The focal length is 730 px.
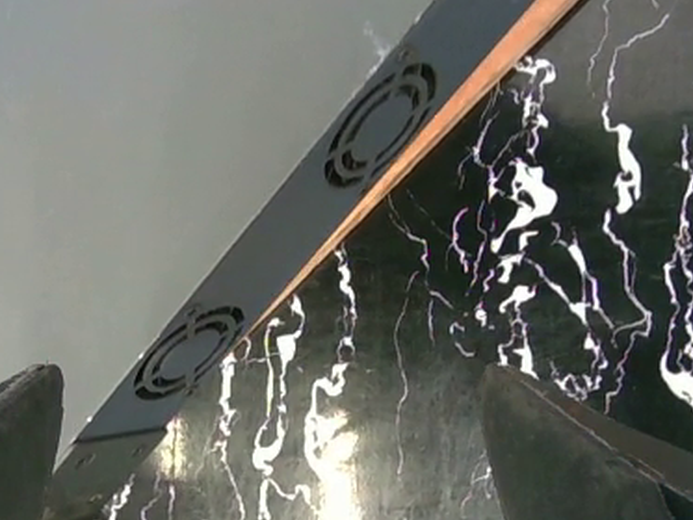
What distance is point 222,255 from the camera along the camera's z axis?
17.3 cm

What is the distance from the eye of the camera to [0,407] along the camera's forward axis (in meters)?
0.112

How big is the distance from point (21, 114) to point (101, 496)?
121 millimetres

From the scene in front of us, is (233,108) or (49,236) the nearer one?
(233,108)

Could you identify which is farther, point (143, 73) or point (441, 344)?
point (441, 344)

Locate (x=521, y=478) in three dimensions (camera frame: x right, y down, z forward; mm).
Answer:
(30, 38, 127)

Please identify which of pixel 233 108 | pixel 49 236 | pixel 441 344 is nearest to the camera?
pixel 233 108

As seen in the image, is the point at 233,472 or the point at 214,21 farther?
the point at 233,472

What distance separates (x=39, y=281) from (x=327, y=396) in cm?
30.8

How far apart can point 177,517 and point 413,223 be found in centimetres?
26.8

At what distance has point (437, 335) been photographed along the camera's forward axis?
46.3cm

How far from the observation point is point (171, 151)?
0.182m

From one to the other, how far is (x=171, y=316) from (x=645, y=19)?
381mm

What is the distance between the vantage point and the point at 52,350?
192 millimetres

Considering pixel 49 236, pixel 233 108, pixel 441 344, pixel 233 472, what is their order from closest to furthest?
pixel 233 108 → pixel 49 236 → pixel 441 344 → pixel 233 472

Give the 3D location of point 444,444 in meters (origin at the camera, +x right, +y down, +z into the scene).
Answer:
(0.060, 0.114, 0.450)

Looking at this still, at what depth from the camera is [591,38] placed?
0.458m

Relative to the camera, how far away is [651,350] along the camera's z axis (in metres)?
0.417

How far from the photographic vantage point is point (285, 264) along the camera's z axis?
7.88 inches

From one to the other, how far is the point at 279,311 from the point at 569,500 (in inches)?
16.06

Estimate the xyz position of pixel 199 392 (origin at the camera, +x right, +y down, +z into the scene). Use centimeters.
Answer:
(-10.7, 9.7, 52.1)

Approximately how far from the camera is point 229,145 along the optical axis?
0.575ft
